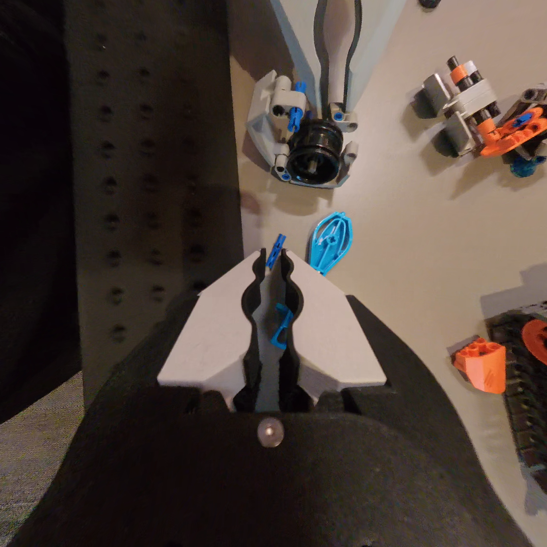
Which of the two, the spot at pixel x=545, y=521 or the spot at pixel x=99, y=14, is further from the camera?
The more distant is the spot at pixel x=545, y=521.
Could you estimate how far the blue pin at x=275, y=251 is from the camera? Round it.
Estimated at 15 centimeters.
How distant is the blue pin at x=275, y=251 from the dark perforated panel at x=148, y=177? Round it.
roughly 9 centimeters
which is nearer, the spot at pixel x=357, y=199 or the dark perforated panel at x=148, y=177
The dark perforated panel at x=148, y=177, I think.
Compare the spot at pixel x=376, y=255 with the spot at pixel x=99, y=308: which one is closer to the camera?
Going with the spot at pixel x=99, y=308.
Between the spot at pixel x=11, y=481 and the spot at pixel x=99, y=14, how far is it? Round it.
Straight line: 150 centimeters.
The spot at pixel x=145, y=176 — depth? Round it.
The camera is 13 centimeters from the spot at pixel x=145, y=176.
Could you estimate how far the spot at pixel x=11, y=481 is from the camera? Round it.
It's 88 centimeters away.
